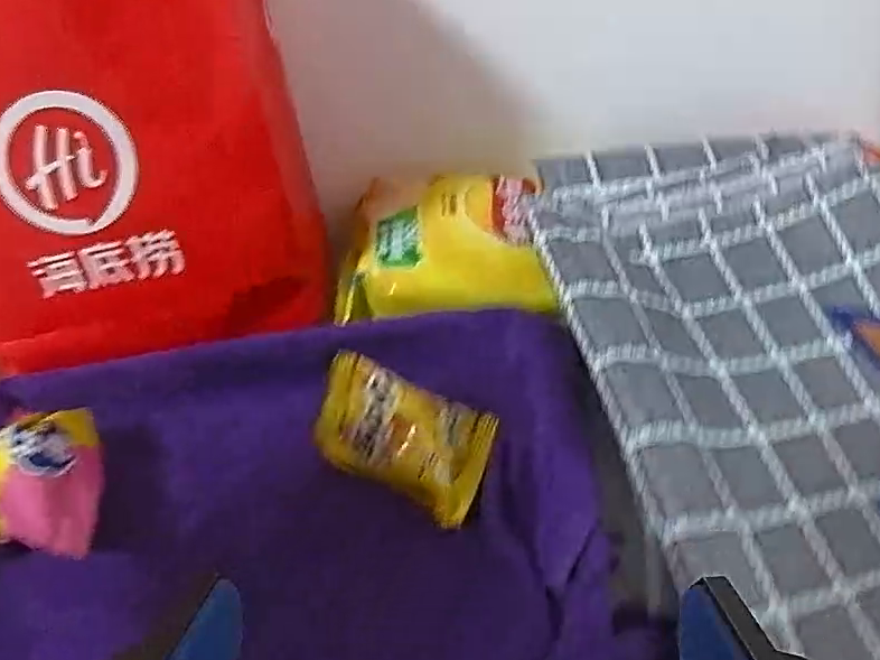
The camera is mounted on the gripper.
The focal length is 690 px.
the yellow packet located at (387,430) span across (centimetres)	5
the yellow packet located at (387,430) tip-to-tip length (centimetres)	8
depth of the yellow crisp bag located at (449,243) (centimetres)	39
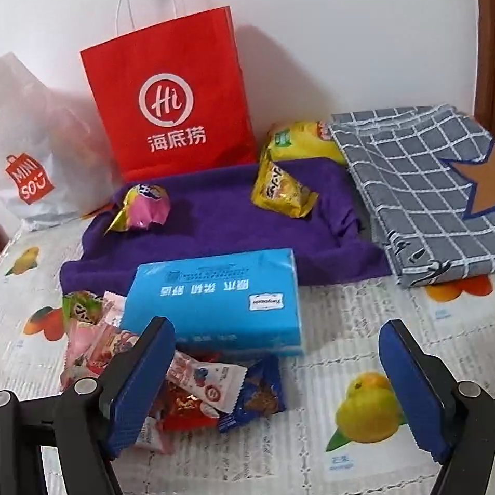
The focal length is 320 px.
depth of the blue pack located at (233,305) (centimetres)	25
